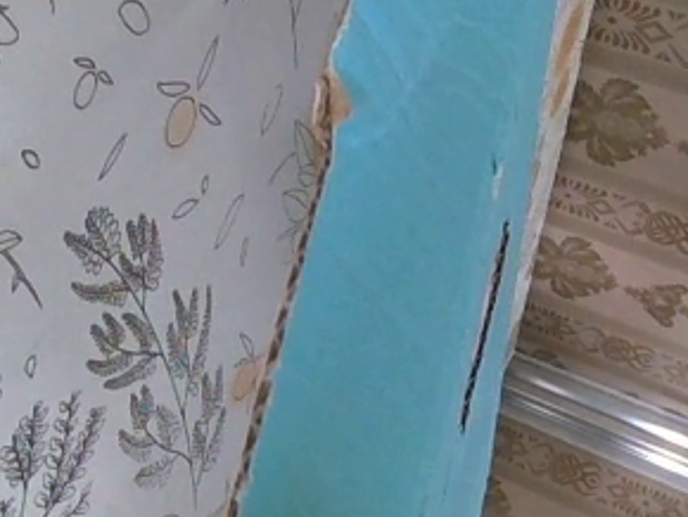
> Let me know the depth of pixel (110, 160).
Maybe 14.9 centimeters.
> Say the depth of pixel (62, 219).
14.3 centimeters.
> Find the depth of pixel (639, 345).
Pixel (639, 345) sits about 70.2 centimeters away.
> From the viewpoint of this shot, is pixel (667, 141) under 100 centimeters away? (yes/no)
yes
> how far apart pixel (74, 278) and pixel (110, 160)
About 2.0 centimeters, straight-line.
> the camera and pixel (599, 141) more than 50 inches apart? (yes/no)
no
